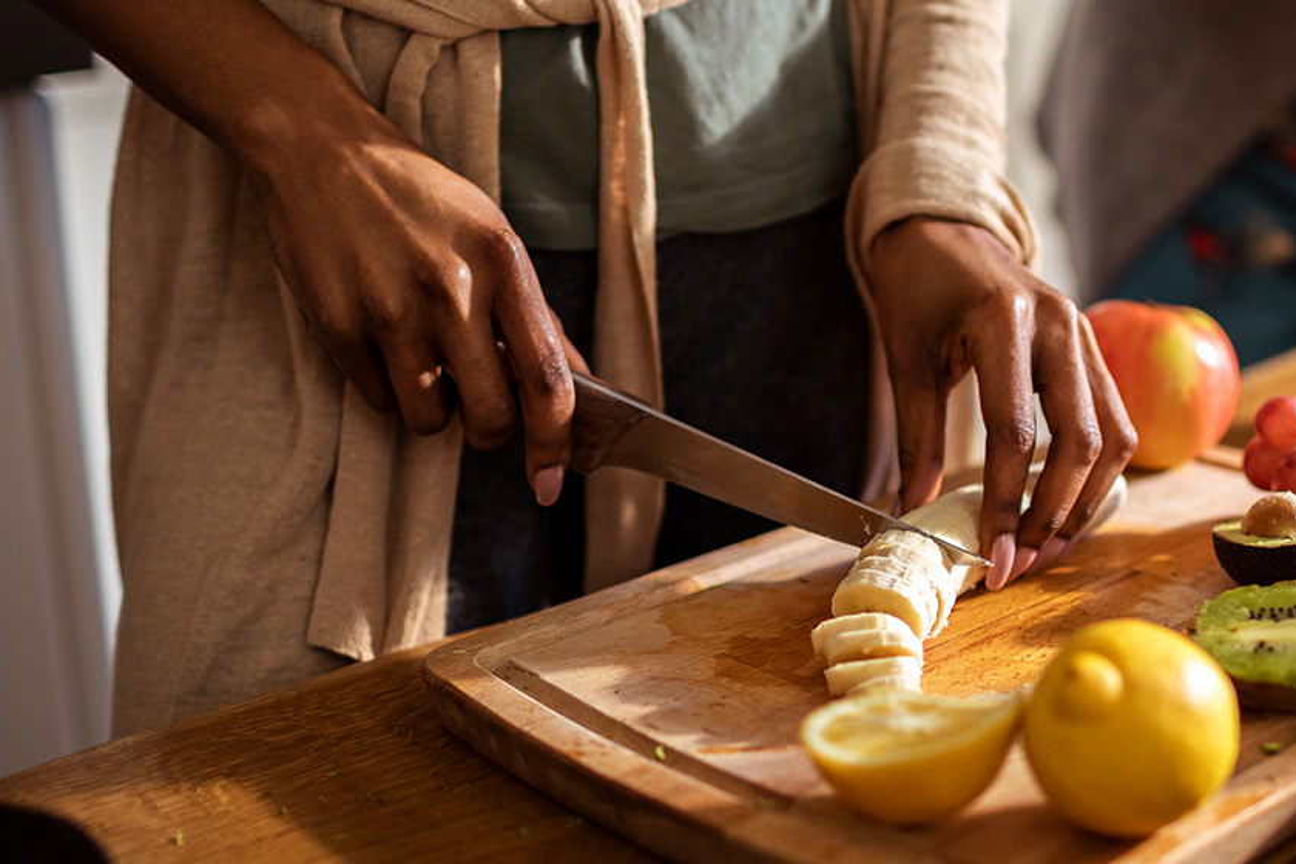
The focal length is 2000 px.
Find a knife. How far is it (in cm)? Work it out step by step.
Position in the image: (716, 469)
Opposite edges: (574, 412), (986, 562)
Apparent span = √((986 − 574)² + (562 − 412)²) = 438 px
Actual span ≈ 17.2 cm
Distance from the camera = focal length × actual span ÷ apparent span = 2000 × 17.2 ÷ 438 = 78.5 cm
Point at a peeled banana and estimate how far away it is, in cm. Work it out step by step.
Position in the image: (907, 594)
Opposite edges: (824, 665), (1120, 479)
Apparent span = √((1120 − 824)² + (665 − 479)²) = 350 px
Actual span ≈ 12.5 cm
Distance from the camera = focal length × actual span ÷ apparent span = 2000 × 12.5 ÷ 350 = 71.4 cm
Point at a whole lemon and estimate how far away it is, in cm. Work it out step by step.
Position in the image: (1131, 727)
Opposite edges: (1056, 809), (1202, 650)
Apparent span = √((1202 − 1056)² + (809 − 650)²) = 216 px
Actual span ≈ 6.1 cm
Distance from the camera = focal length × actual span ÷ apparent span = 2000 × 6.1 ÷ 216 = 56.5 cm
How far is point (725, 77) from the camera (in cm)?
84.5
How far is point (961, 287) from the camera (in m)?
0.803
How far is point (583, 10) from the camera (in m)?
0.789
